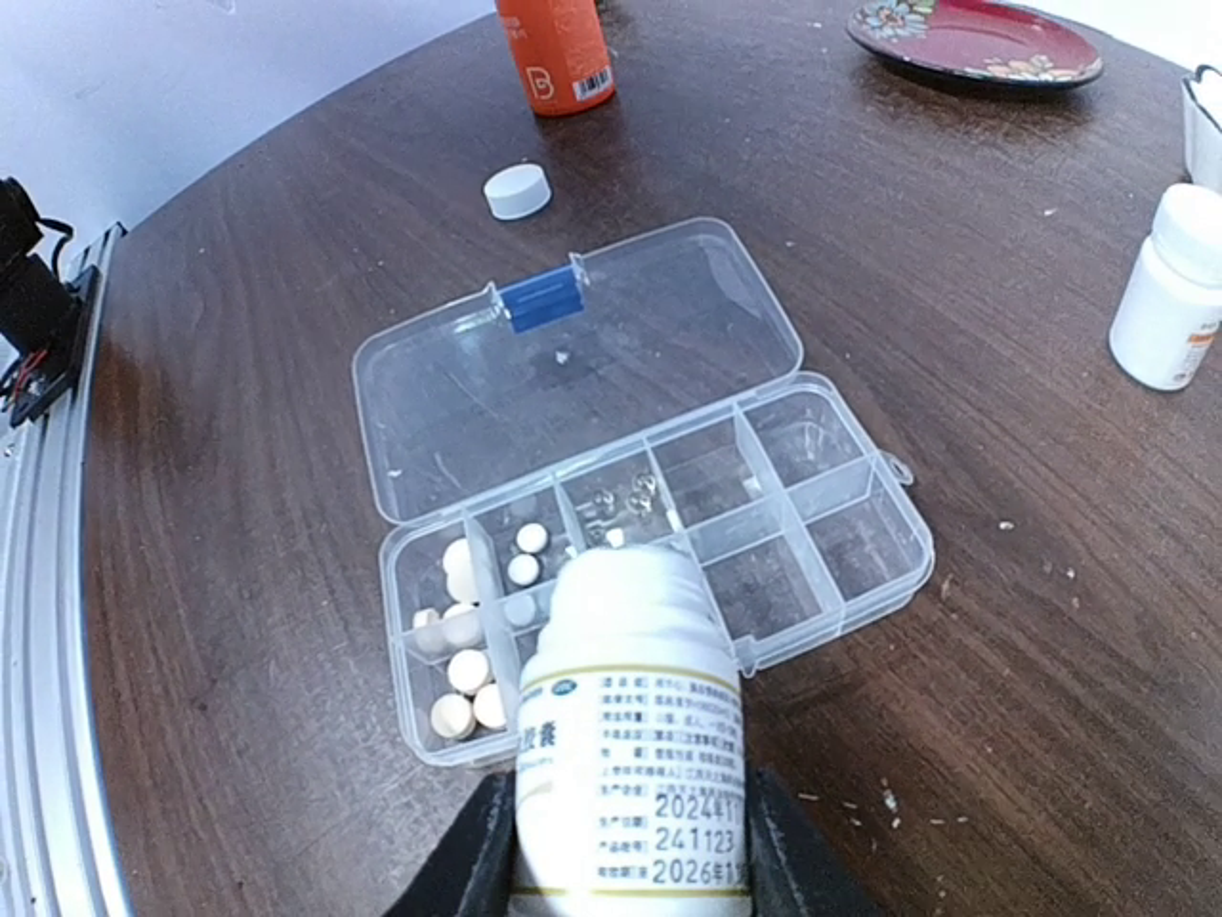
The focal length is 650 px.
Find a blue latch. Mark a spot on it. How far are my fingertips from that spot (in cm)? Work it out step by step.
Where the fingertips would meet: pixel (630, 801), depth ≈ 9.2 cm
Blue latch: pixel (537, 300), depth ≈ 20.5 cm
Ahead = object depth - fingertip depth = 20.5 - 9.2 = 11.3 cm
Right of the fingertips ≈ -2.8 cm
Down from the fingertips ≈ -10.4 cm
Distance = sqrt(ahead^2 + right^2 + down^2) = sqrt(11.3^2 + (-2.8)^2 + (-10.4)^2) = 15.6 cm
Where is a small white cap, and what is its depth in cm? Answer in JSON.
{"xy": [520, 191], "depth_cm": 26.9}
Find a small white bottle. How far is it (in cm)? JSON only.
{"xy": [1169, 316], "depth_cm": 13.5}
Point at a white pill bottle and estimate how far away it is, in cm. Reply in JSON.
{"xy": [631, 717], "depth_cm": 7.6}
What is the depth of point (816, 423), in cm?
17.3
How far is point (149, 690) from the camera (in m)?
0.17
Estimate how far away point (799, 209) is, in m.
0.24
